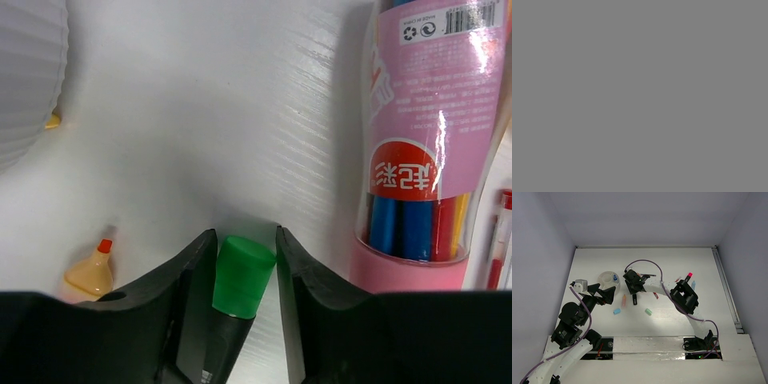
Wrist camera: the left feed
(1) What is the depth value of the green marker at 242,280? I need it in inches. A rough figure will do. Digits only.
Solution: 6
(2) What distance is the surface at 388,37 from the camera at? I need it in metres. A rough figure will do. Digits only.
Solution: 0.10
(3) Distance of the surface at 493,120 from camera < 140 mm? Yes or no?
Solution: yes
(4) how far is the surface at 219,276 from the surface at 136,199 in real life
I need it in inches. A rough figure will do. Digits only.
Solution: 2
